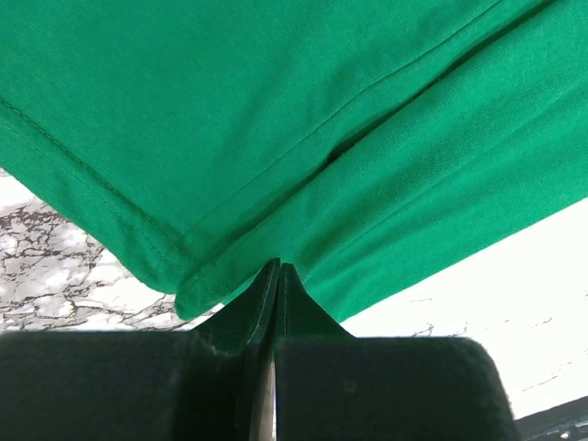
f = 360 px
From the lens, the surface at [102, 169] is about 121 mm away.
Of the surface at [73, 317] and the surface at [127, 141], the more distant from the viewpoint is the surface at [73, 317].
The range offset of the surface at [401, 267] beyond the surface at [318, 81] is 61 mm.
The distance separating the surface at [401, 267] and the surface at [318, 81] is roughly 98 mm.
